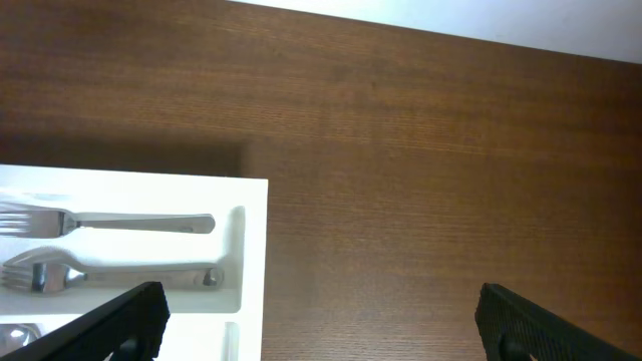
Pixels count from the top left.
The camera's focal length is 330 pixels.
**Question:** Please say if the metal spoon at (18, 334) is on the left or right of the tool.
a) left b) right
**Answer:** a) left

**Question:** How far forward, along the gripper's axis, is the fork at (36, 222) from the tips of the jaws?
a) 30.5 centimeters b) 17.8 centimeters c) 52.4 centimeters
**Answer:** b) 17.8 centimeters

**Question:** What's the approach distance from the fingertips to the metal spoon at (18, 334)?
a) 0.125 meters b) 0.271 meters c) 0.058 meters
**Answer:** a) 0.125 meters

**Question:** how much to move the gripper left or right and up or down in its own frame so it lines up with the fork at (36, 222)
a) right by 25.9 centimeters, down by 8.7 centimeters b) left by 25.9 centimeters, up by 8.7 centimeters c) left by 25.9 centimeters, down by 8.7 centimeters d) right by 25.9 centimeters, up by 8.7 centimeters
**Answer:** c) left by 25.9 centimeters, down by 8.7 centimeters

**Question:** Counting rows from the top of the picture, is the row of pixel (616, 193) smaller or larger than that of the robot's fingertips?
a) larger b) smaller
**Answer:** b) smaller

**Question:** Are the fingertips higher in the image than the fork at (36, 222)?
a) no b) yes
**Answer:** a) no

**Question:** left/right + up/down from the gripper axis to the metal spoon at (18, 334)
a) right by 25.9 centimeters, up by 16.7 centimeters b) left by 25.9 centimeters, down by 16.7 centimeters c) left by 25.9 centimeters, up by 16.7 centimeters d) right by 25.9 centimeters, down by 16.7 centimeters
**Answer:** b) left by 25.9 centimeters, down by 16.7 centimeters

